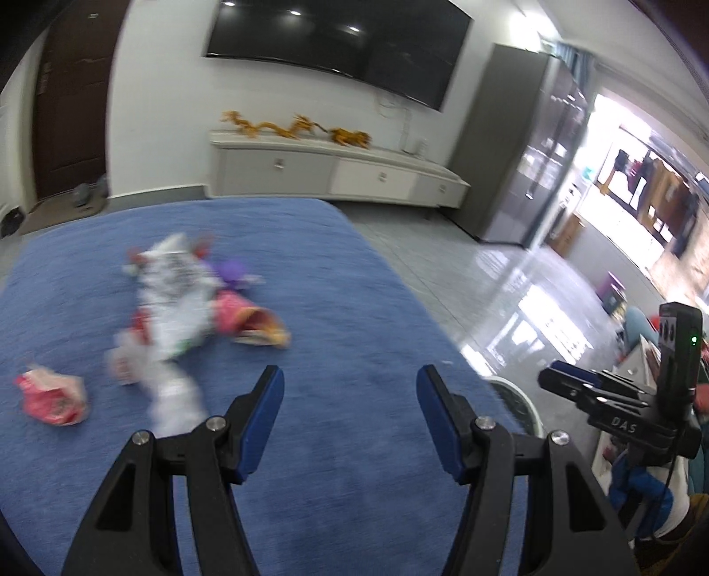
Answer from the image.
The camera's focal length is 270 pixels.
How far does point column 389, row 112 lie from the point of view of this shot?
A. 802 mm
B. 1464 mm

B

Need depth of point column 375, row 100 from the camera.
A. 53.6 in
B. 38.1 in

A

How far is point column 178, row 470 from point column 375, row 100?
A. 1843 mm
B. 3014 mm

A

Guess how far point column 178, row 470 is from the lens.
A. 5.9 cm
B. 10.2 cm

A

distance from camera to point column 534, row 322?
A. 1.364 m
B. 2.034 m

A

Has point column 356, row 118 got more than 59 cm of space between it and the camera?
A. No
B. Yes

B

